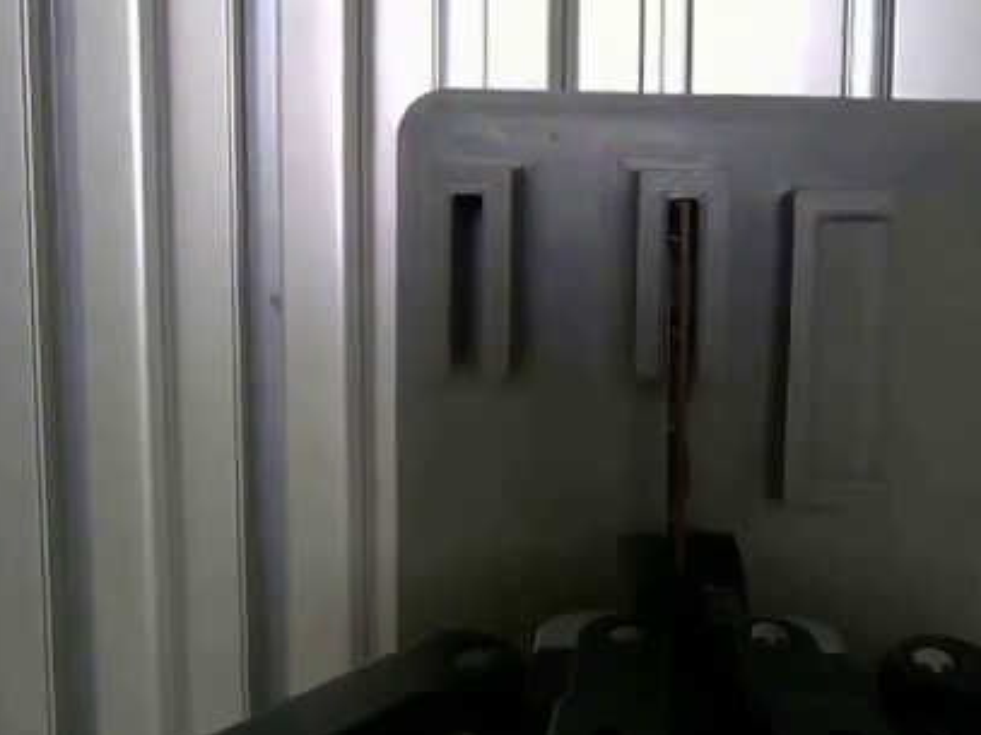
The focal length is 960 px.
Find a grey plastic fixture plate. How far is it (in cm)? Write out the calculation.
Pixel: (979, 425)
Opposite edges: (878, 647), (891, 104)
Size in pixels = √((891 - 878)² + (647 - 104)²) = 543 px
True size ≈ 10.5 cm
Depth = focal length × true size / size in pixels = 960 × 10.5 / 543 = 18.6 cm
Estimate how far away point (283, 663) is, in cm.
19.4
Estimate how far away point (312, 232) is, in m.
0.186
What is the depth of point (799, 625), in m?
0.124
